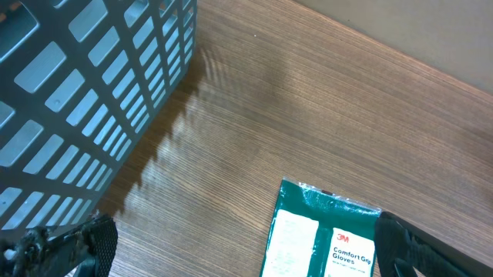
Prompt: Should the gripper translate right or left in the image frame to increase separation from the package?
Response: Left

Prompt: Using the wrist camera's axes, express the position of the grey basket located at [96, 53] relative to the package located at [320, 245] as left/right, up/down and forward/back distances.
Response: 7.2in left; 7.2in up; 5.7in back

